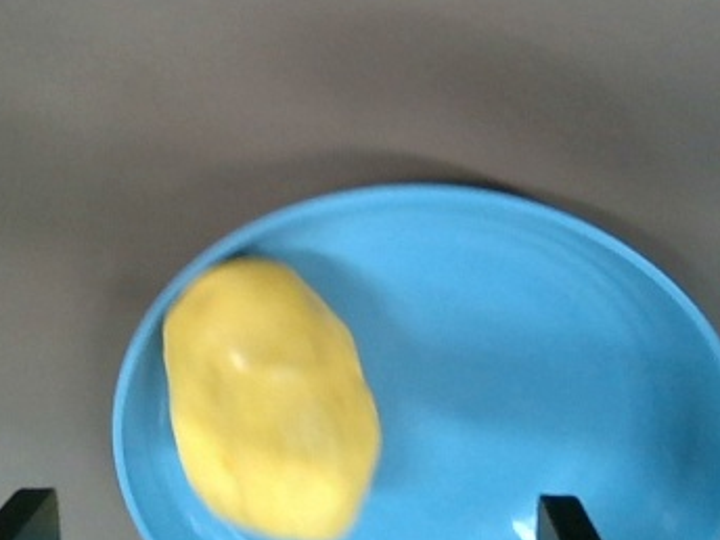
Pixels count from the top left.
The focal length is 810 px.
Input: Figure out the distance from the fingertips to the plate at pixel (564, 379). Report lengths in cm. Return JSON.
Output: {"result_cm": 12.2}
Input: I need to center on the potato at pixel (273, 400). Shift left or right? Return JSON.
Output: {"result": "left"}
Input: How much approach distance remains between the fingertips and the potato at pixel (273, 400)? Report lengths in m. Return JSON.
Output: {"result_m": 0.055}
